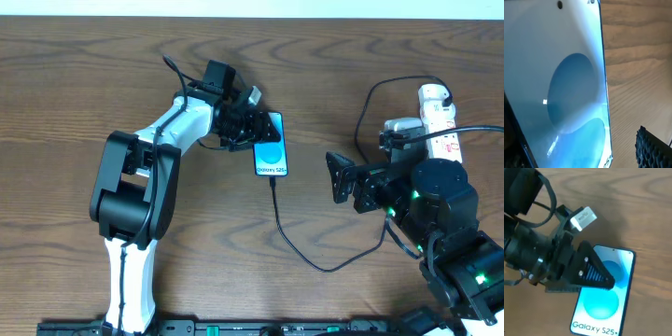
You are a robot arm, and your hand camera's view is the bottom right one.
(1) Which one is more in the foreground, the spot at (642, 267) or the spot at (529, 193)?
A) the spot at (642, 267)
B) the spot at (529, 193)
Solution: B
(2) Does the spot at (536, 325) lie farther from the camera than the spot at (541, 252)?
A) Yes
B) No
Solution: A
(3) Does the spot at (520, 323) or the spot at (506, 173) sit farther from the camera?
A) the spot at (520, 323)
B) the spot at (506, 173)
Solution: A
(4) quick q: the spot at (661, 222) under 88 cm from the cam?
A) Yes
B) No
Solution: A
